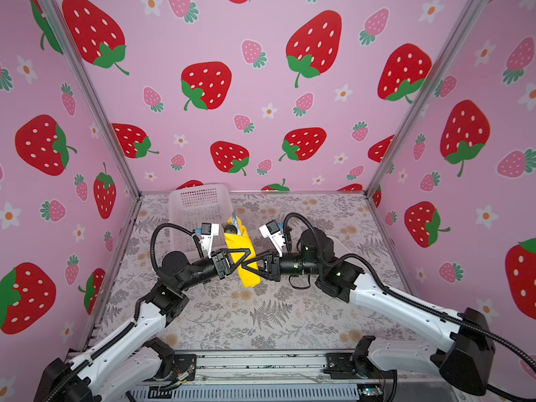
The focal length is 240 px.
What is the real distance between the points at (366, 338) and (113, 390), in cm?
63.7
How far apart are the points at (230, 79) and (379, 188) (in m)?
0.882
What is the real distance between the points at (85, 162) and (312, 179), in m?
0.965
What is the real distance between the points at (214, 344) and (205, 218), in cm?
52.9
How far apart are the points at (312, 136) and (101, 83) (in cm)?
83.3
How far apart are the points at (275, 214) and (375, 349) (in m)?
0.661
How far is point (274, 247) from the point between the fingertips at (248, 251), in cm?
8.2
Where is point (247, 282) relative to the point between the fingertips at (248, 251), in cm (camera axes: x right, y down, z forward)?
-0.4, 8.5, -0.6
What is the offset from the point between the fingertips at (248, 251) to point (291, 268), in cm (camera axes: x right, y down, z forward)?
10.5, 3.4, -6.0
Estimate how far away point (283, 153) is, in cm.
111.0
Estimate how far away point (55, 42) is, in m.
0.742
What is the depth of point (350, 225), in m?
1.118
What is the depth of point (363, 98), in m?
0.928
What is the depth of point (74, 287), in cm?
81.6
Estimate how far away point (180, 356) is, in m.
0.766
